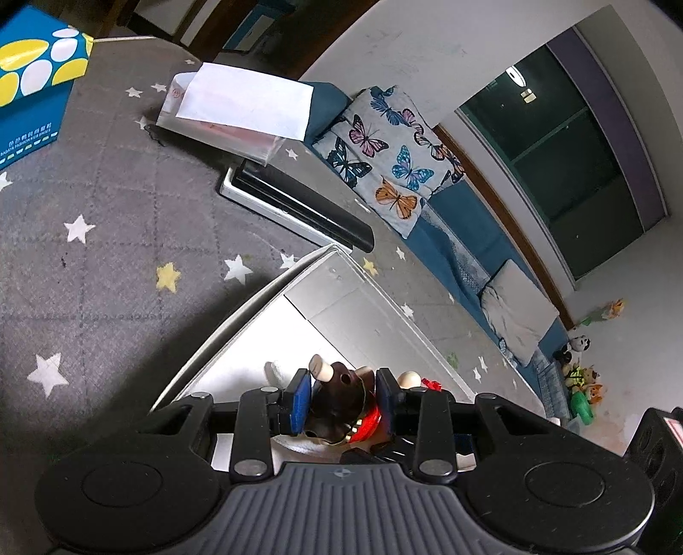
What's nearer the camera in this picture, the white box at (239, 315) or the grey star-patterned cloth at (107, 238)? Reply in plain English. The white box is the nearer one.
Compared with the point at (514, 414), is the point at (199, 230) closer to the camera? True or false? False
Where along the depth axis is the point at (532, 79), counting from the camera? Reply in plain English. I'd say 66.6 inches.
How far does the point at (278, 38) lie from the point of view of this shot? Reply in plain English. I'd estimate 96.7 inches.
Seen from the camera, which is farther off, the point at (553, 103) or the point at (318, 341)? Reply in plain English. My answer is the point at (553, 103).
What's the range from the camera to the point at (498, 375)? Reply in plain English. About 21.3 inches.
